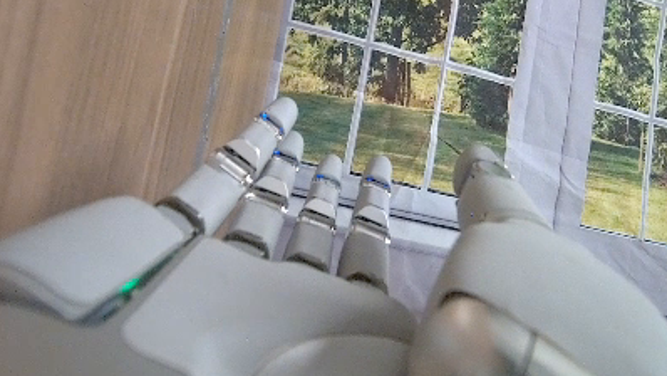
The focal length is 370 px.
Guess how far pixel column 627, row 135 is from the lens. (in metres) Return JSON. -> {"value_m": 0.636}
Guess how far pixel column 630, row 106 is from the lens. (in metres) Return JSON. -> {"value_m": 0.639}
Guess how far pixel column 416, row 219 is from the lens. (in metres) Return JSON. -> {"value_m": 0.589}
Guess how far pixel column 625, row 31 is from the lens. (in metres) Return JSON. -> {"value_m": 0.644}
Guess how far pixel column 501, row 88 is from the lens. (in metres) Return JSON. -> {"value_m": 0.613}
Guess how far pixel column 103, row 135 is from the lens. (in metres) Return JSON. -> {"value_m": 0.178}
